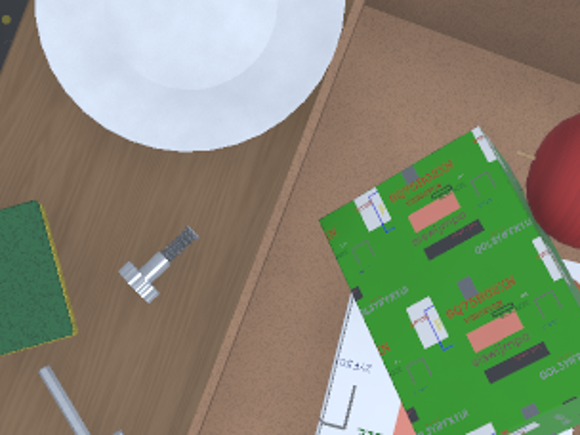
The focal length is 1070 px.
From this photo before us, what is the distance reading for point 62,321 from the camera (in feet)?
2.183

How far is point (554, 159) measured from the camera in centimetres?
54.7

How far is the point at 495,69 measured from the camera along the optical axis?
2.354 feet

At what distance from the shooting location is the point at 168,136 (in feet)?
2.265

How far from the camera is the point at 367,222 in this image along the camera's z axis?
1.925ft

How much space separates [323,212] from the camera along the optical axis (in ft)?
2.303
